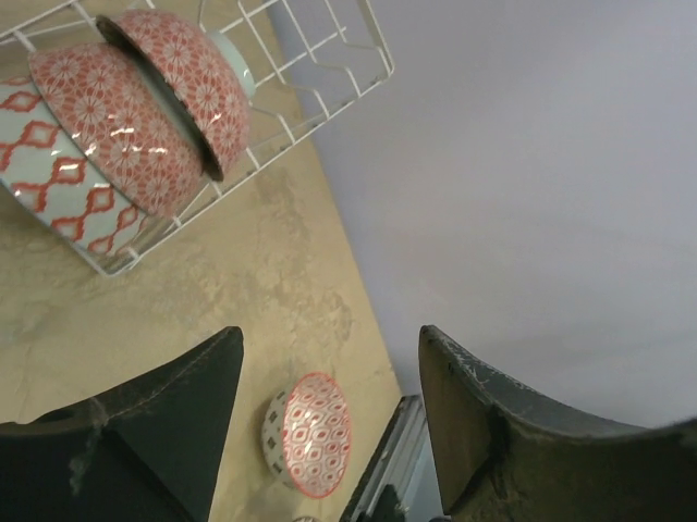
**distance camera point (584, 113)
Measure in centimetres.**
55.5 centimetres

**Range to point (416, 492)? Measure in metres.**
0.684 metres

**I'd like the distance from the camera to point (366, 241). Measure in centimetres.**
72.2 centimetres

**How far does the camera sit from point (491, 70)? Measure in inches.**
22.9 inches

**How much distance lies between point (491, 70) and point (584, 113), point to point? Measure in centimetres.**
13.6 centimetres

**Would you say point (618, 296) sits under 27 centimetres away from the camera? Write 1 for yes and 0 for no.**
0

